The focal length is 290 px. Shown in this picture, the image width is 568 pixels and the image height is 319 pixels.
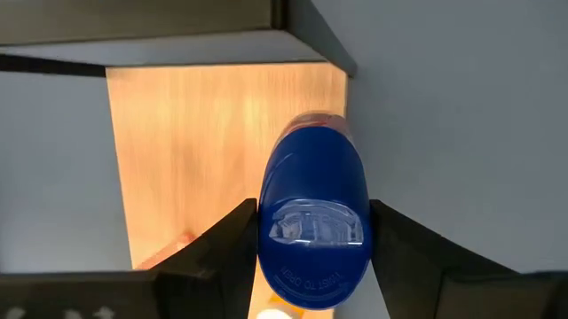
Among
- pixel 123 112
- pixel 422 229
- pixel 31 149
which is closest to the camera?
pixel 422 229

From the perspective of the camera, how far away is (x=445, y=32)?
7.70 inches

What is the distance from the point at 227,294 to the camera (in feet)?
0.208

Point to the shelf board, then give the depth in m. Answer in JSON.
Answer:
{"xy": [213, 133], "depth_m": 0.220}

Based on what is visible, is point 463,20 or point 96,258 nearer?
point 463,20

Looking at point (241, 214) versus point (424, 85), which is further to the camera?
point (424, 85)

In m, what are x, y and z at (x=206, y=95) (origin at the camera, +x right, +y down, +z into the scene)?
(-0.060, -0.050, 0.215)

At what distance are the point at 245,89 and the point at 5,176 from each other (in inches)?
15.65

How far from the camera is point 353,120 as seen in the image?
0.751 feet

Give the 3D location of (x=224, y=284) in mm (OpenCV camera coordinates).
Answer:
(-13, 26, 61)

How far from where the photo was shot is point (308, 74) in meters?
0.187

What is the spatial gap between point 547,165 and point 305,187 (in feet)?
0.658

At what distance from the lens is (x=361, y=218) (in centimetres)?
8.7

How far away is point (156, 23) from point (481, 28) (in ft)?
0.691

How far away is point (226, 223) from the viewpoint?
82 mm

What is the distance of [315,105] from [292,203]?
115mm

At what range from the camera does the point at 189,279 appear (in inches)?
1.74

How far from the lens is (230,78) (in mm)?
206
